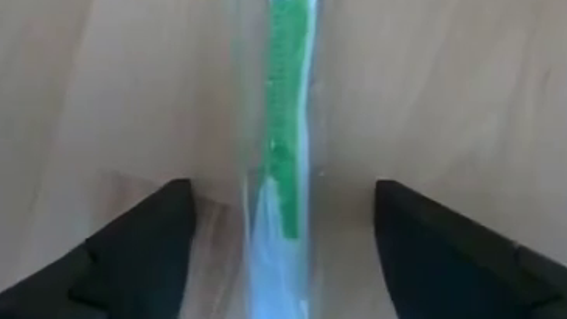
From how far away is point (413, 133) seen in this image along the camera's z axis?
9.7 centimetres

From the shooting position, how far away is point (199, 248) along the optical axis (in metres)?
0.10

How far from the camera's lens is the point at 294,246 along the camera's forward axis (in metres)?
0.10

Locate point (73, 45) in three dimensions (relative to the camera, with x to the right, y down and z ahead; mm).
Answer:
(-39, -21, 90)

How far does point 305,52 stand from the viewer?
0.09m

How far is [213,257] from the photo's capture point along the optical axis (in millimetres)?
97

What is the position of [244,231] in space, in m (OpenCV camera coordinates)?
(-0.008, 0.013, 0.097)

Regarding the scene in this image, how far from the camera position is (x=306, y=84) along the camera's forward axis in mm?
93

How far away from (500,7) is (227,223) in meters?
0.07

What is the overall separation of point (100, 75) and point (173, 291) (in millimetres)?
41

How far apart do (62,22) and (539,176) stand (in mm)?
95

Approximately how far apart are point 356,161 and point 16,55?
0.219ft

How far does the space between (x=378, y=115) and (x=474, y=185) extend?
2.3cm

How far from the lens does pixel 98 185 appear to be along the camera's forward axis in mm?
94

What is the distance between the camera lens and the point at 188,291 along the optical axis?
9.8 centimetres

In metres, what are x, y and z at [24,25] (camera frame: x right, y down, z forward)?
(-0.048, -0.025, 0.088)

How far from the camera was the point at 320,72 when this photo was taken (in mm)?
94

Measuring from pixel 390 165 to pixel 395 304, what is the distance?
27 millimetres
